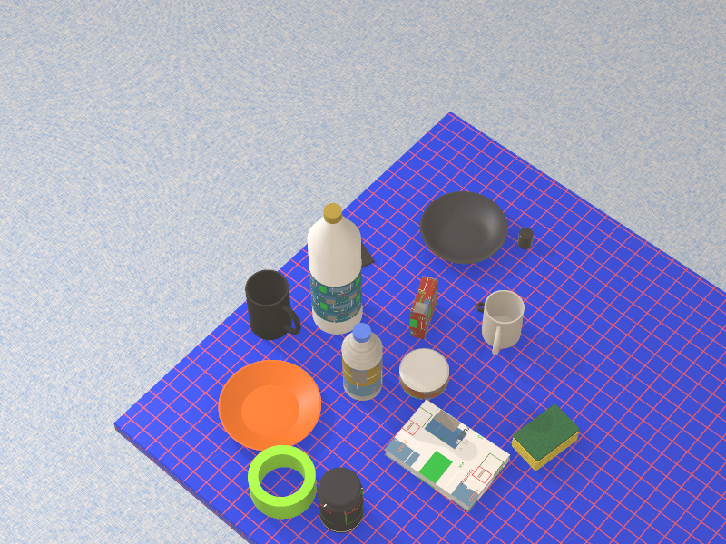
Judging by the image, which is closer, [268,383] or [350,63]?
[268,383]

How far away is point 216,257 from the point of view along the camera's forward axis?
3.725 m

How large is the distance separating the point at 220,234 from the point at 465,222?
1117 mm

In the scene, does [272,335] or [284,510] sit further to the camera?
[272,335]

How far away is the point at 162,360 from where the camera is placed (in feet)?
11.702

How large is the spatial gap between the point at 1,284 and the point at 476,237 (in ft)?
4.675

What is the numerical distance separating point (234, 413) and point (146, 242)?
126.5cm

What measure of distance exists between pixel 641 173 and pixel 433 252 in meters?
1.296

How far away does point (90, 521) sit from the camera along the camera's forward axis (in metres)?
3.345

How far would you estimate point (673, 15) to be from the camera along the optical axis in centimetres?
414.2

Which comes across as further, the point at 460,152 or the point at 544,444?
the point at 460,152

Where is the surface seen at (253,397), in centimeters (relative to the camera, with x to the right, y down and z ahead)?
(-18.6, 21.3, 258.8)

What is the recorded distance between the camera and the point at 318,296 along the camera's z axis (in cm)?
257.6

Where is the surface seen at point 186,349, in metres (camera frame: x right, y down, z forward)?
(-0.415, 0.182, 3.582)

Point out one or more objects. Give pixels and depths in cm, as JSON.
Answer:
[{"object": "sponge", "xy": [544, 437], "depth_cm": 250.1}, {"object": "jar", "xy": [340, 500], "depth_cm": 237.2}]

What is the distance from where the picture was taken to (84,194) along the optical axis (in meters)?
3.832

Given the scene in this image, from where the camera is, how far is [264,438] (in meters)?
2.543

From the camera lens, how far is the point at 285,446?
2.488m
